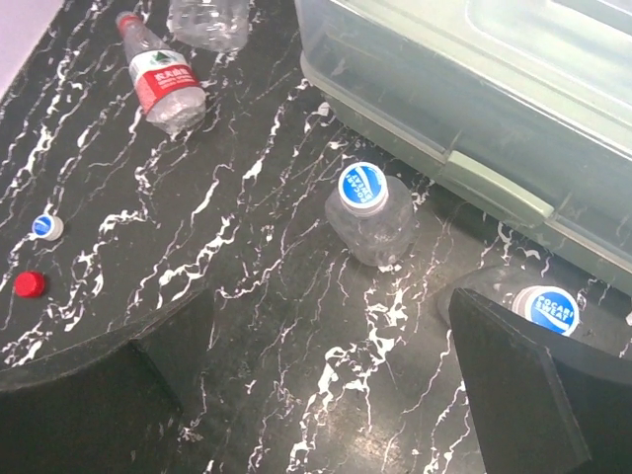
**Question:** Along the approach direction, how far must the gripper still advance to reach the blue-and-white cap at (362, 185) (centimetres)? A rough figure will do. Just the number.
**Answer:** 12

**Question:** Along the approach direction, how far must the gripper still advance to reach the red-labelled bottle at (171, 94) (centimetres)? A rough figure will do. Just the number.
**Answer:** 37

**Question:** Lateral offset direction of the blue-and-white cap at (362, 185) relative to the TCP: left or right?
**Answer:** right

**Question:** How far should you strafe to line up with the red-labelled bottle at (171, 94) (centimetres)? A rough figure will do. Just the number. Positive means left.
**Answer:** 18

